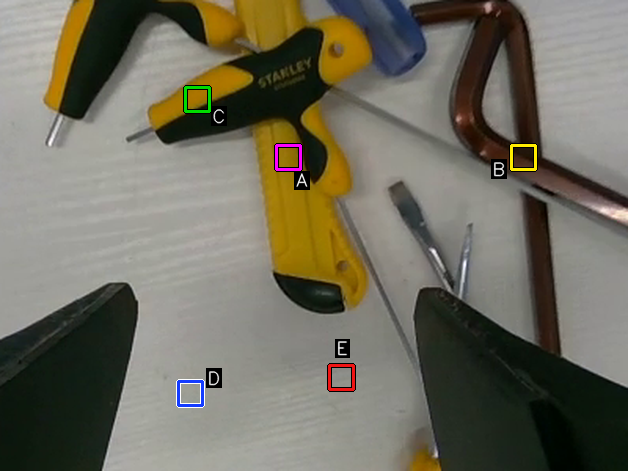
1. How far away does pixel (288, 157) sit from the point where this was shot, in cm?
About 20.9 centimeters.
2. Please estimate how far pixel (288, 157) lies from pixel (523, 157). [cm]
My estimate is 8.2 centimeters.
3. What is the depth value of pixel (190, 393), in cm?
The camera is 24.2 centimeters from pixel (190, 393).
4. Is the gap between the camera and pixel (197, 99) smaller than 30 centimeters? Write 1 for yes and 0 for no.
1
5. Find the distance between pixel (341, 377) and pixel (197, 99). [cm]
Best guess: 12.0 centimeters.
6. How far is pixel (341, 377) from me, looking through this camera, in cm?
It's roughly 24.3 centimeters from the lens.
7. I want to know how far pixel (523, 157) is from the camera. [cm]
Looks like 21.5 centimeters.
